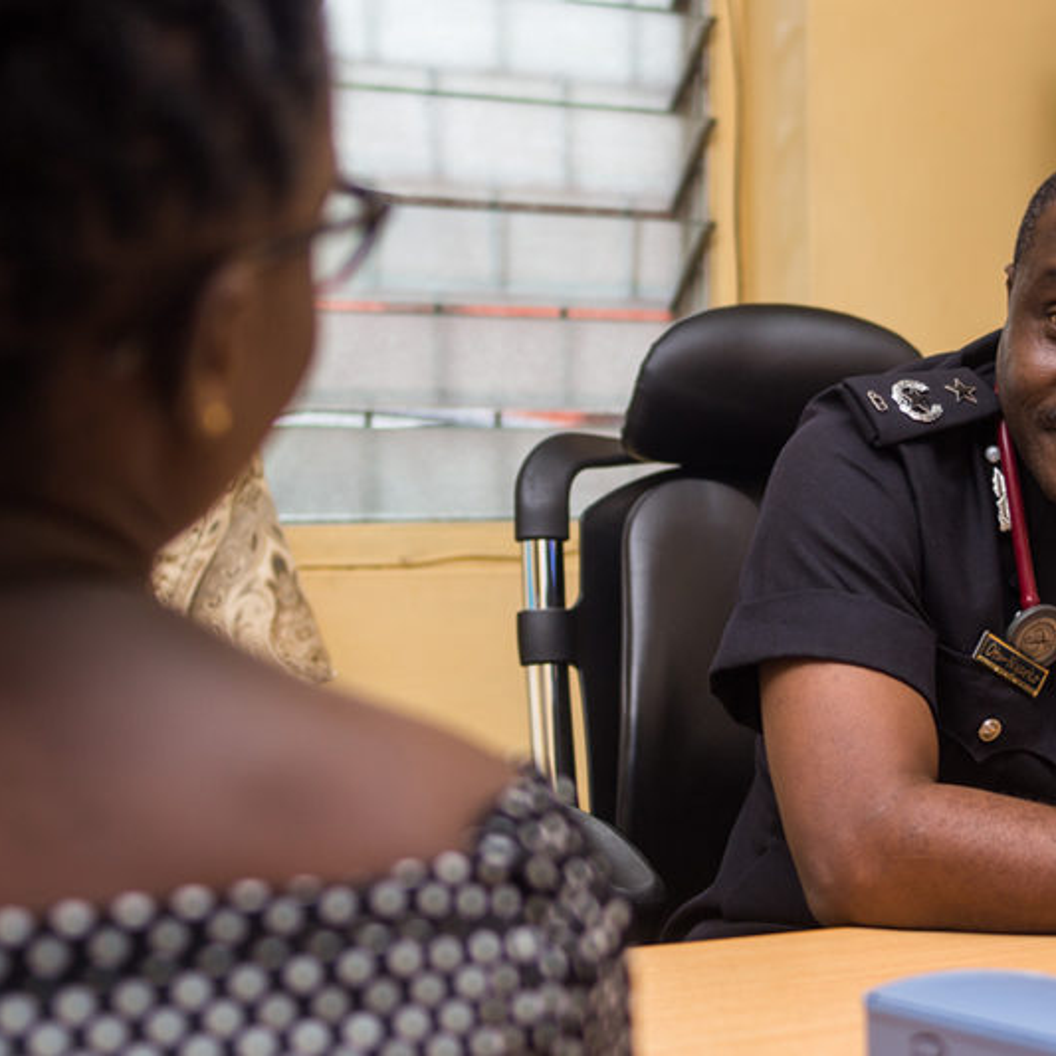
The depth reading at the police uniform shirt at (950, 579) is 1.79m.
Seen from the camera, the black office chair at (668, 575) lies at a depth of 2.01m.
